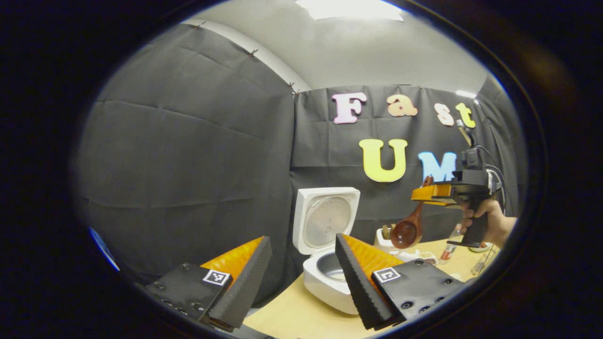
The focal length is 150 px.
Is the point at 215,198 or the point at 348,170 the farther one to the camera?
the point at 348,170

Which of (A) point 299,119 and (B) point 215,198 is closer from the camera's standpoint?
(B) point 215,198

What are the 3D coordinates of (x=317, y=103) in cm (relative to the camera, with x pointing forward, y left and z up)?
(122.5, -13.8, 69.5)

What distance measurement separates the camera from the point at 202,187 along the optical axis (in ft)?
1.86

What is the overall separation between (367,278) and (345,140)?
1095 mm

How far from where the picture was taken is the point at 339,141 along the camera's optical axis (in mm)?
1077

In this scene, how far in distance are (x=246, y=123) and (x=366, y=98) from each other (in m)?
0.99

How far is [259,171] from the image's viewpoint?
0.90 meters

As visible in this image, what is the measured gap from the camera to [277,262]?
93.3 centimetres

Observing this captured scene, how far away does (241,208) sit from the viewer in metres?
0.76

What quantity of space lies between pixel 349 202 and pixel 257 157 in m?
0.63

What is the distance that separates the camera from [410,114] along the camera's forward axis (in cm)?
88.6

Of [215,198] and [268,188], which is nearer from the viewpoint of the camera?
[215,198]

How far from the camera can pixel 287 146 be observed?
1175 mm

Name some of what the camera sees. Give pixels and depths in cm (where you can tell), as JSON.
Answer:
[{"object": "wooden spoon", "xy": [405, 231]}, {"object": "white rice cooker", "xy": [325, 282], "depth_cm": 30.2}, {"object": "white chopstick holder", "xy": [384, 238], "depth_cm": 54.2}]

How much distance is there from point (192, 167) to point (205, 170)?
2.69 inches

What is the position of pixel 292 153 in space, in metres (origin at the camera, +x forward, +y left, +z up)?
(1.192, 0.073, 0.163)

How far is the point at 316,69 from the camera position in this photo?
7.543ft
